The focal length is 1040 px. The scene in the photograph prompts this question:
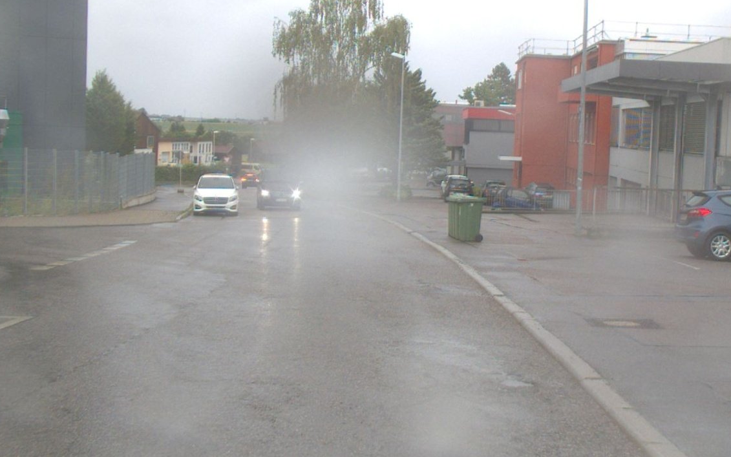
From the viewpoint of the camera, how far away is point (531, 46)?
69237 mm

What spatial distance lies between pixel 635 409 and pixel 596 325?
390cm

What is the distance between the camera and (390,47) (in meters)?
63.4

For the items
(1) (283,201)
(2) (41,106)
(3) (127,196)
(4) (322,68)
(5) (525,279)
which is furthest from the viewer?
(4) (322,68)

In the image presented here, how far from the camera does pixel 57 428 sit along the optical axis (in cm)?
677

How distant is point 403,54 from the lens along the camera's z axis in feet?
210

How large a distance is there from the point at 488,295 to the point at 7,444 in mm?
8783

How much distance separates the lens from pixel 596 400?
7463 mm

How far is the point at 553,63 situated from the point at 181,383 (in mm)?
63670

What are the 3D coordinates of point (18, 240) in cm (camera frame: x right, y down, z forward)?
(-842, 26, 2623)

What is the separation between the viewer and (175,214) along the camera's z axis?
41195 mm

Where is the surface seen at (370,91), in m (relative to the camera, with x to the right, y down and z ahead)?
(0.32, -8.34, 66.61)

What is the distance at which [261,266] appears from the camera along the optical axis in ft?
61.4

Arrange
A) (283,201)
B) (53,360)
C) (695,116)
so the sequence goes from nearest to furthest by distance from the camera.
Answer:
(53,360), (695,116), (283,201)

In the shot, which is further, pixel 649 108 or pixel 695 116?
pixel 649 108

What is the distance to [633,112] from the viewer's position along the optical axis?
1991 inches

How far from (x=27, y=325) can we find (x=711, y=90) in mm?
28637

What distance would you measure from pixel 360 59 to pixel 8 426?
208ft

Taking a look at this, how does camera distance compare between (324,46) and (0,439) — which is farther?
(324,46)

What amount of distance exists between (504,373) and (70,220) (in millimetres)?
28614

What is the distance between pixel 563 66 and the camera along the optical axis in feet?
227

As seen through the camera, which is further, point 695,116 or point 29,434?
point 695,116

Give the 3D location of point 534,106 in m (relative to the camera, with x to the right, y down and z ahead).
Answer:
(11.35, -7.78, 69.52)
